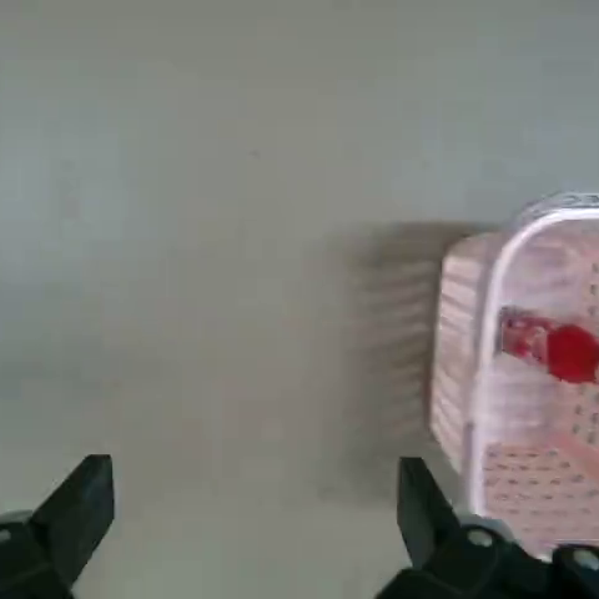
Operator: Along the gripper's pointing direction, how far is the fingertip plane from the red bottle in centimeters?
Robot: Counting only the direction the gripper points, the red bottle is ahead of the jaw tips by 24.5 cm.
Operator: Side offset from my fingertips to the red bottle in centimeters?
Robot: The side-to-side move that centers the gripper on the red bottle is 23.7 cm right.
